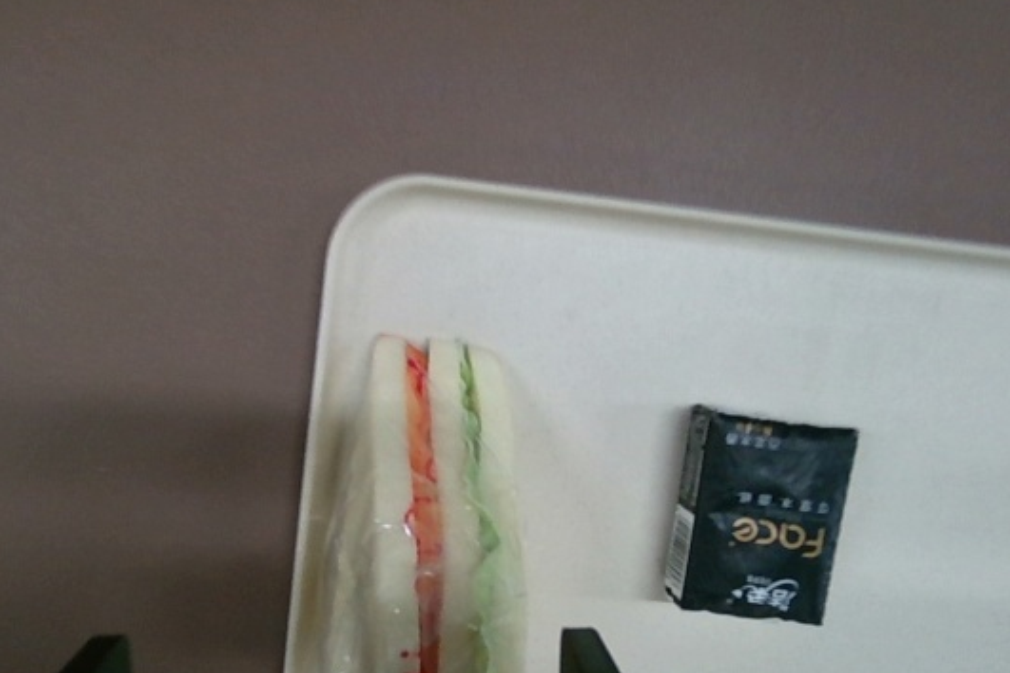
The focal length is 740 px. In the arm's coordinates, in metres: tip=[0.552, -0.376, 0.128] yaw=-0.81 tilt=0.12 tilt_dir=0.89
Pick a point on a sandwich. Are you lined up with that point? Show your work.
Sandwich: pixel (436, 550)
Where the gripper would land: (401, 576)
Offset right in the image ≈ 0.010 m
Offset up in the image ≈ 0.006 m
Image right, in the arm's axes = (cos(yaw), sin(yaw)) = (cos(-0.81), sin(-0.81)) = (0.689, -0.724)
Image up, in the arm's axes = (-sin(yaw), cos(yaw)) = (0.724, 0.689)
Move = offset right × image right + offset up × image up = 0.010 × (0.689, -0.724) + 0.006 × (0.724, 0.689) = (0.011, -0.003) m
Target = tip + move = (0.552, -0.376) + (0.011, -0.003) = (0.563, -0.379) m
Distance to move = √(0.011² + (-0.003)²) = 0.011 m
Lined up (within 0.02 m)? 0.011 < 0.02, so yes
